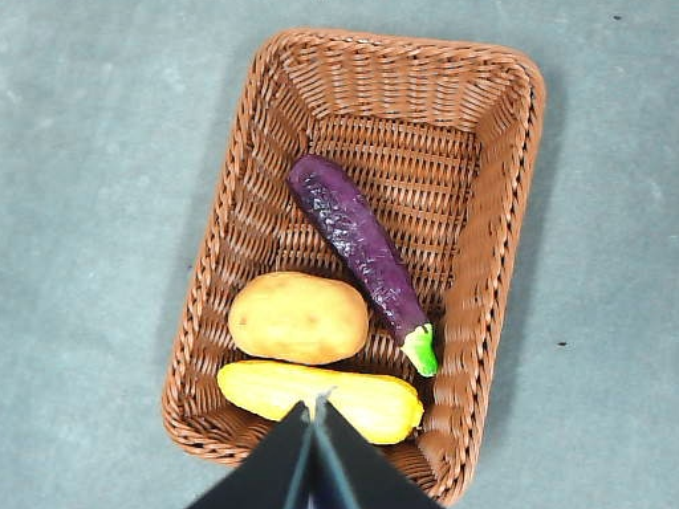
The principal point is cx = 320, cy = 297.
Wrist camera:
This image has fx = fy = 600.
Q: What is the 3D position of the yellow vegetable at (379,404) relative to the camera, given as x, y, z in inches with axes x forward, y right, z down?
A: (14.2, 1.4, 2.6)
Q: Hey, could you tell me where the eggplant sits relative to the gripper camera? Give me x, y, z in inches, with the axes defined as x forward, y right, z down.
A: (15.5, 0.2, -2.6)
